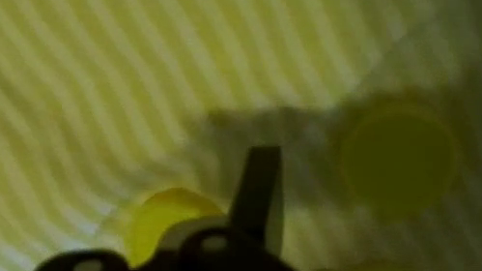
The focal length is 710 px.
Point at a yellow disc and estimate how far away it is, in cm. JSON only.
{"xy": [400, 154], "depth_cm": 18.7}
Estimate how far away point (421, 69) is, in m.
0.18
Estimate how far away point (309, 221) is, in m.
0.20
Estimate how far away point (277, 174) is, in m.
0.14
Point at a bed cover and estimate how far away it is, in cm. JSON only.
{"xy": [107, 0], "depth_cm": 17.8}
